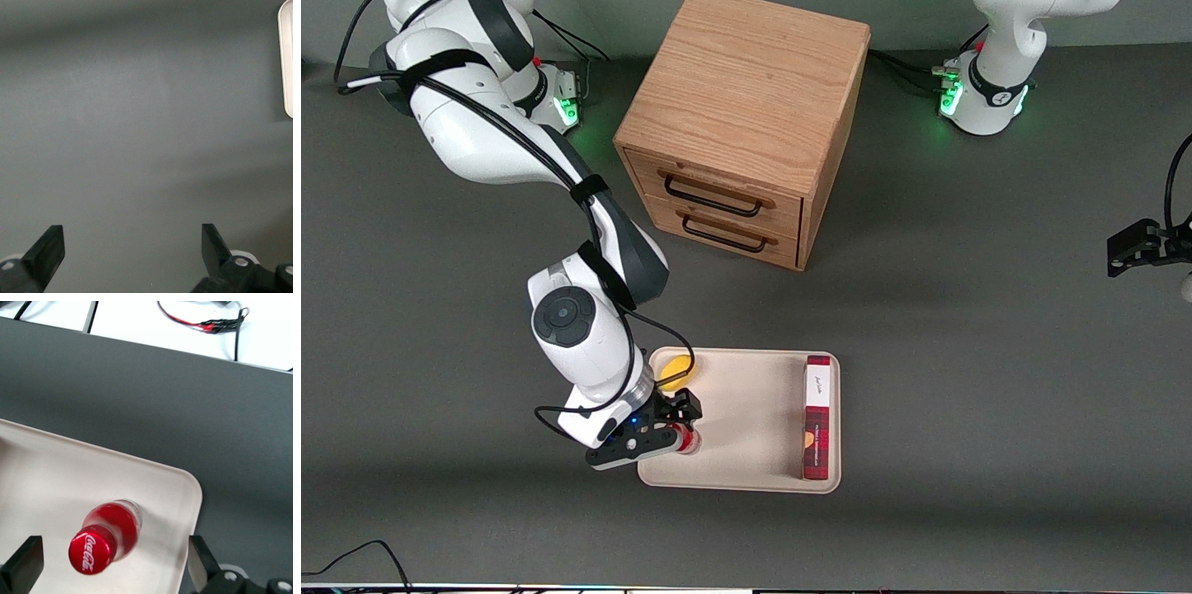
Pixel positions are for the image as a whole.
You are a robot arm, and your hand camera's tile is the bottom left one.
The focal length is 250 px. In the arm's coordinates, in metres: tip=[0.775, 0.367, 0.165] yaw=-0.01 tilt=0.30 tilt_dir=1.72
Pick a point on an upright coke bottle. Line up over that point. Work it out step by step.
Upright coke bottle: at (106, 537)
Spot straight below the gripper: (118, 532)
Gap right in the image ≈ -0.007 m
Gap up in the image ≈ 0.000 m
Image right, in the arm's axes = (cos(yaw), sin(yaw)) = (cos(-0.01), sin(-0.01)) = (1.000, -0.010)
Image up, in the arm's axes = (-sin(yaw), cos(yaw)) = (0.010, 1.000)
Move = gap right * image right + gap up * image up = -0.007 * (1.000, -0.010) + 0.000 * (0.010, 1.000) = (-0.007, 0.000) m
Goal = tip + move = (0.775, 0.367) + (-0.007, 0.000) = (0.768, 0.367) m
Distance to move = sqrt((-0.007)^2 + 0.000^2) = 0.007 m
Lined up to begin with (within 0.02 m)? 0.007 < 0.02, so yes
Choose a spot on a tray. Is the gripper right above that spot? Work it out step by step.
Tray: at (177, 487)
Spot straight below the gripper: (118, 532)
Gap right in the image ≈ 0.065 m
Gap up in the image ≈ 0.038 m
Image right, in the arm's axes = (cos(yaw), sin(yaw)) = (cos(-0.01), sin(-0.01)) = (1.000, -0.010)
Image up, in the arm's axes = (-sin(yaw), cos(yaw)) = (0.010, 1.000)
Move = gap right * image right + gap up * image up = 0.065 * (1.000, -0.010) + 0.038 * (0.010, 1.000) = (0.065, 0.037) m
Goal = tip + move = (0.775, 0.367) + (0.065, 0.037) = (0.840, 0.404) m
Distance to move = sqrt(0.065^2 + 0.037^2) = 0.075 m
Lined up (within 0.02 m)? 0.075 >= 0.02, so no
